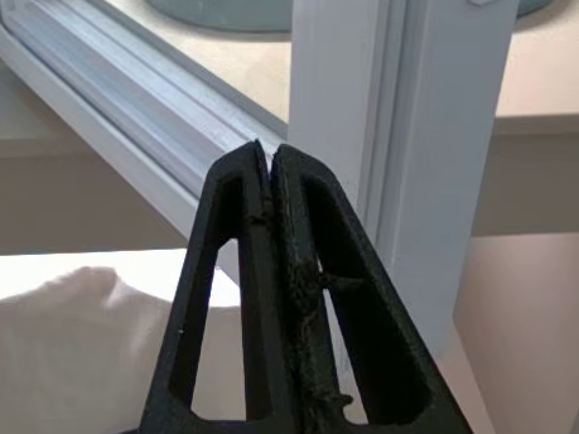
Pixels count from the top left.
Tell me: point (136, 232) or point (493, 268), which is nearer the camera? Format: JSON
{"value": "point (136, 232)"}
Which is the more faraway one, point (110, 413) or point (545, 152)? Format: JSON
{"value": "point (110, 413)"}
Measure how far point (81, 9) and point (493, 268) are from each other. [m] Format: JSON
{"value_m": 0.578}
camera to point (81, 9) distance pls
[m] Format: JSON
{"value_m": 0.480}
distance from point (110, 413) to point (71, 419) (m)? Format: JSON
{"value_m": 0.041}
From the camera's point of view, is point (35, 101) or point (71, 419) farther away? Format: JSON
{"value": "point (71, 419)"}
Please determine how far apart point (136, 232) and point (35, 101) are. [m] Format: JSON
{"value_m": 0.110}
